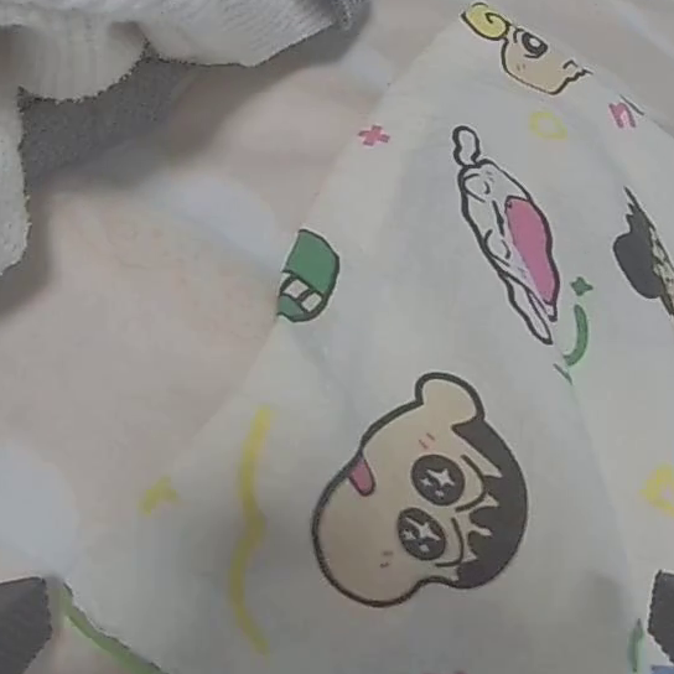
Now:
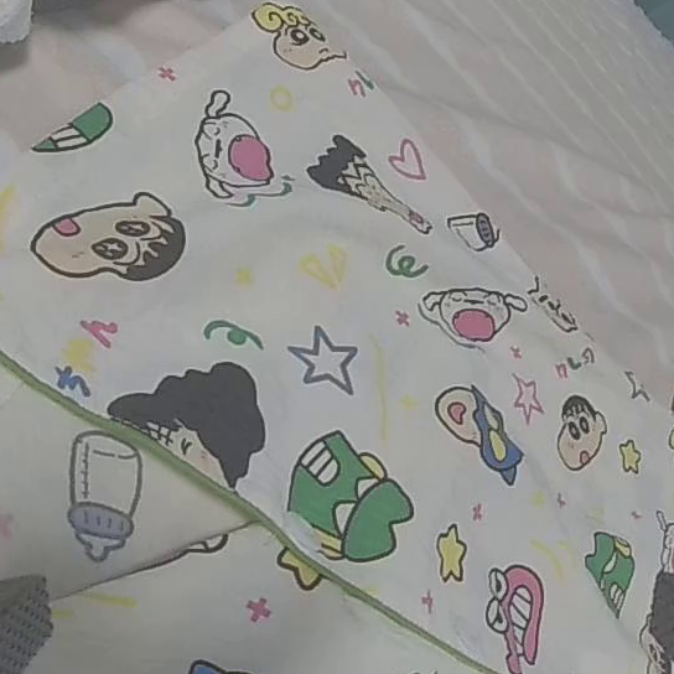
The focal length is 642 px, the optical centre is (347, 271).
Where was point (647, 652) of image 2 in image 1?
out of view
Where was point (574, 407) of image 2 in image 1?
out of view
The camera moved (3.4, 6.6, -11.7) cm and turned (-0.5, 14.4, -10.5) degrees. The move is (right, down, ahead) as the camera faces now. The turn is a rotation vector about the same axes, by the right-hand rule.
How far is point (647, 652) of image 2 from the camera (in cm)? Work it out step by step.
In image 1: out of view, so can't triangulate
Depth ≈ 29.0 cm
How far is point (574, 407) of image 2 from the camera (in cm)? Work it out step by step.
In image 1: out of view, so can't triangulate
Depth ≈ 34.4 cm
